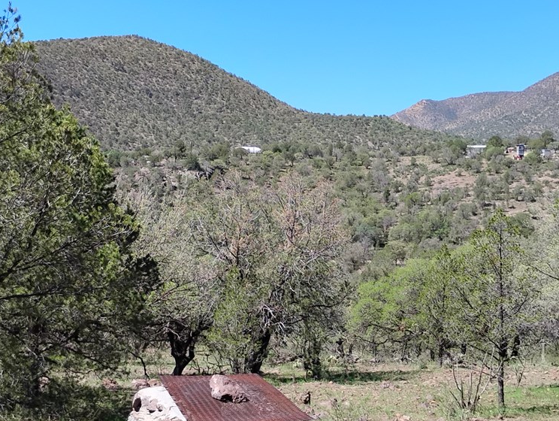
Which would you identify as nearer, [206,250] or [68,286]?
[68,286]

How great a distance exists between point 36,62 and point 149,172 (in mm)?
40905

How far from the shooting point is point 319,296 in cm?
2072

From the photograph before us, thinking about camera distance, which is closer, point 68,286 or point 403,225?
point 68,286

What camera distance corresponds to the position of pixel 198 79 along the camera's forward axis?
79191 mm

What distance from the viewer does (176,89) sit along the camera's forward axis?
75.0 metres

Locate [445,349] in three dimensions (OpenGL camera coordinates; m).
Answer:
(8.32, -6.93, -29.23)

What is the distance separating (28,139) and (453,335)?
11.5 m

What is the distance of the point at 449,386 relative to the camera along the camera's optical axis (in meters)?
18.4

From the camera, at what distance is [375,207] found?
5325cm

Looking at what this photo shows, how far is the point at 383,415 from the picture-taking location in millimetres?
14038

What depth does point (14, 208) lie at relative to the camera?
7.79 m

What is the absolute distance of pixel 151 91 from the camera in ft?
235

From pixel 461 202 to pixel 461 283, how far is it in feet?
127

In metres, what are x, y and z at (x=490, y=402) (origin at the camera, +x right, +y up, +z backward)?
(5.63, -5.13, -15.63)

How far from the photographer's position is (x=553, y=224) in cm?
2361

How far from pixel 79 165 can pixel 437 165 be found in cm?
6085

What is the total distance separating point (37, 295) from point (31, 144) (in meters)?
2.13

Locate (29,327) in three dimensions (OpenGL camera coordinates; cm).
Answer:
(-353, -165, -831)

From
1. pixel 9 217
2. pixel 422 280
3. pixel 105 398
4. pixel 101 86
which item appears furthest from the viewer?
pixel 101 86

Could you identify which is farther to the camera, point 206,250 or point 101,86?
point 101,86

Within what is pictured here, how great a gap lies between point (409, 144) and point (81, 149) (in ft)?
232

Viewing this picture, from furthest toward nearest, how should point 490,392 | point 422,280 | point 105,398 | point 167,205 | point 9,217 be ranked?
point 422,280
point 167,205
point 490,392
point 105,398
point 9,217
